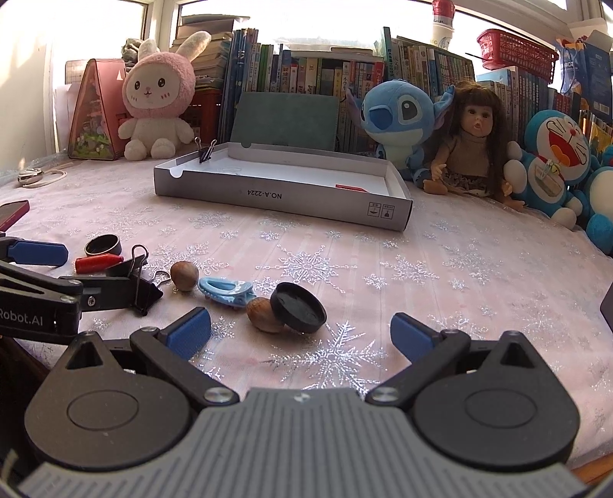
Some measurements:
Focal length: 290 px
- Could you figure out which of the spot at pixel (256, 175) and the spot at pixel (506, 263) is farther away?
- the spot at pixel (256, 175)
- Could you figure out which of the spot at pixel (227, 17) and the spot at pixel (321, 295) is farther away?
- the spot at pixel (227, 17)
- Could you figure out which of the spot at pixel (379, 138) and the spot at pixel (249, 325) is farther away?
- the spot at pixel (379, 138)
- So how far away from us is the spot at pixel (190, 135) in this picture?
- 21.2 in
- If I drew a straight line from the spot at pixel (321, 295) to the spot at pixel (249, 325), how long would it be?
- 2.1 in
